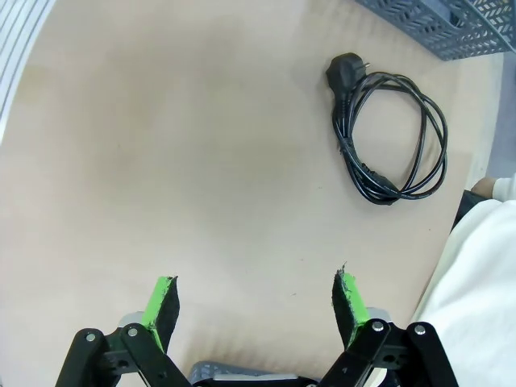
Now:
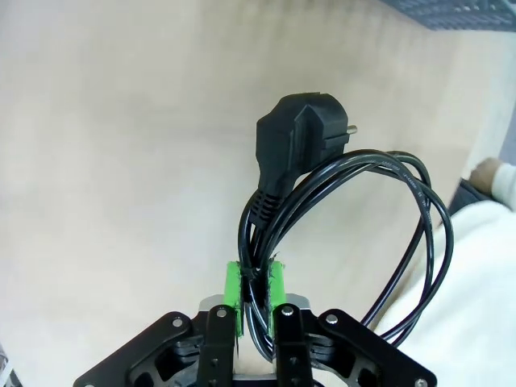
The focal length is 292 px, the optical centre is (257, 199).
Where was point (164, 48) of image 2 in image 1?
[276, 43]
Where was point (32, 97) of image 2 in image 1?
[145, 54]
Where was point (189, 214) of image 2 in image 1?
[279, 178]
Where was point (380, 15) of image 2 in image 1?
[412, 48]
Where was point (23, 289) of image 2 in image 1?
[60, 264]
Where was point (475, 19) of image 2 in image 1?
[475, 46]
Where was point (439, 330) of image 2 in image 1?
[473, 294]
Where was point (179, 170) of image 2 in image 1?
[277, 138]
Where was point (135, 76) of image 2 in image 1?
[251, 57]
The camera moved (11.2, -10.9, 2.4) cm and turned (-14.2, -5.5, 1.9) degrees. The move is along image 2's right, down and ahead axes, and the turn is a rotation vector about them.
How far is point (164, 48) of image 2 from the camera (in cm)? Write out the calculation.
In image 1: (276, 43)
Lens distortion: too large to triangulate
Depth ≈ 20.2 cm
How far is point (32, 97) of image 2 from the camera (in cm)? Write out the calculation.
In image 1: (145, 54)
Lens distortion: too large to triangulate
Depth ≈ 20.0 cm
